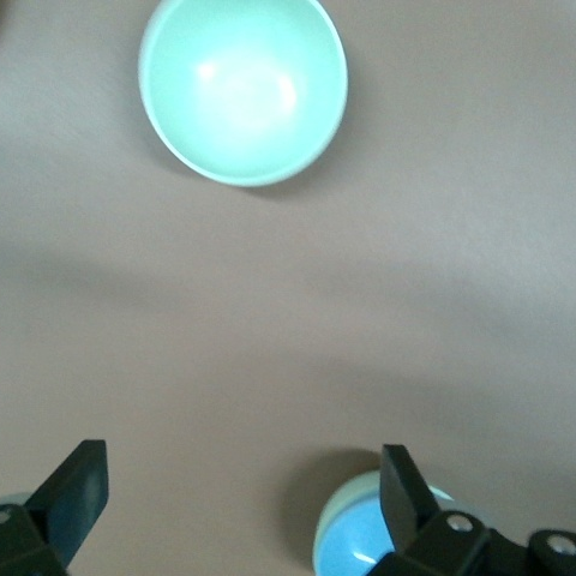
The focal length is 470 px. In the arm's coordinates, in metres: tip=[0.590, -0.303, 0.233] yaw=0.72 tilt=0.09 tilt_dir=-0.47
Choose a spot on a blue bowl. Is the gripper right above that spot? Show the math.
Blue bowl: at (366, 549)
Where the gripper would land: (252, 320)
Gap right in the picture ≈ 0.096 m
Gap up in the picture ≈ -0.208 m
Picture right, in the arm's axes = (cos(yaw), sin(yaw)) = (cos(0.72), sin(0.72)) = (0.752, 0.659)
Picture up, in the arm's axes = (-sin(yaw), cos(yaw)) = (-0.659, 0.752)
Move = gap right * picture right + gap up * picture up = 0.096 * (0.752, 0.659) + (-0.208) * (-0.659, 0.752) = (0.209, -0.093) m
New position = tip + move = (0.590, -0.303) + (0.209, -0.093) = (0.799, -0.396) m
Length of the move = sqrt(0.209^2 + (-0.093)^2) = 0.229 m
Lined up (within 0.02 m)? 0.229 >= 0.02, so no
